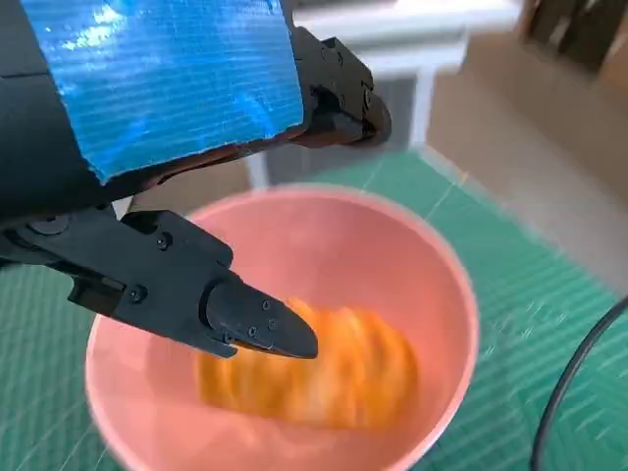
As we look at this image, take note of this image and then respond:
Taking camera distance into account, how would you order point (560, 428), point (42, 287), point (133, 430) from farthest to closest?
point (42, 287) → point (560, 428) → point (133, 430)

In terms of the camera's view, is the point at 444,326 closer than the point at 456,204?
Yes

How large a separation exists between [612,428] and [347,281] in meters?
0.187

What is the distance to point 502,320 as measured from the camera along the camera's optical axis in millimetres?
300

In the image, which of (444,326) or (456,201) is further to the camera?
(456,201)

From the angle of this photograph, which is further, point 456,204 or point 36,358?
point 456,204

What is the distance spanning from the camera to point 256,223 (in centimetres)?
28.1

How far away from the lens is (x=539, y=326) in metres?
0.293

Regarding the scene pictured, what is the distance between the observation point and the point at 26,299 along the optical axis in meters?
0.346

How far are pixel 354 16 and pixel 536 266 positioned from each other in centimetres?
68.8

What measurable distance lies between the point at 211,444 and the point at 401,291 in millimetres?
141

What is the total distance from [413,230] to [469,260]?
13.8 cm

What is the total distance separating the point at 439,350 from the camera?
0.684 feet

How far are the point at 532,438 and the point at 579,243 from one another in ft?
4.372

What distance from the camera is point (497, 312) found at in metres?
0.306

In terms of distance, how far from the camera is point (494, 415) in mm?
245

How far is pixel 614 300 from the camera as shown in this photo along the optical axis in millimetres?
307

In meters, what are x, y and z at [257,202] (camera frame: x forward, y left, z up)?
(0.279, 0.040, 0.026)

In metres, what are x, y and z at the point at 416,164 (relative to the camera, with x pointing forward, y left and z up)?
(0.488, -0.132, 0.094)

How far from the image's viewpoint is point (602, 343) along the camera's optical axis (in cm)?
27.8

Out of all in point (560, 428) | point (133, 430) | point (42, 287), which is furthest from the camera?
point (42, 287)

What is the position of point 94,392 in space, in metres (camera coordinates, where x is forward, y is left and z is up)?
(0.167, 0.096, -0.068)
